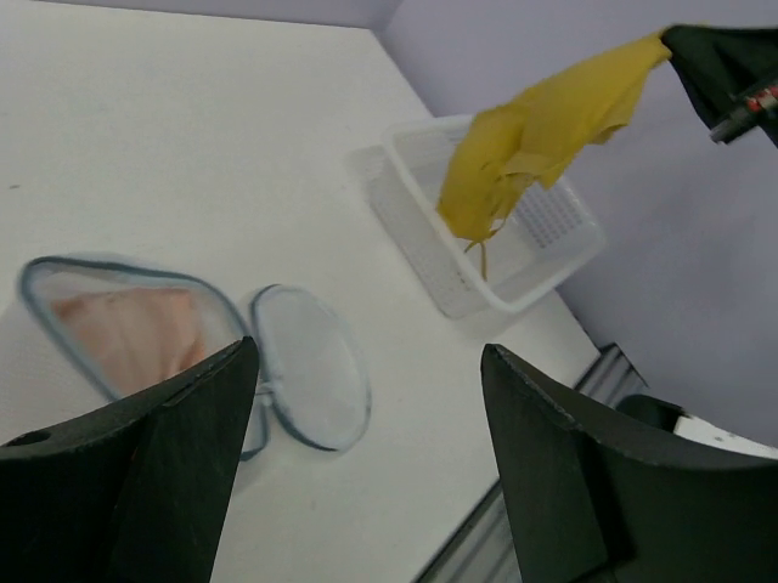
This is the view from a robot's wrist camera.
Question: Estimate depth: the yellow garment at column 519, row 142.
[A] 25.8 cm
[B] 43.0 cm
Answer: B

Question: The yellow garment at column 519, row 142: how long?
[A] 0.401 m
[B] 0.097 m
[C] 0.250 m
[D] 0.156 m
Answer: C

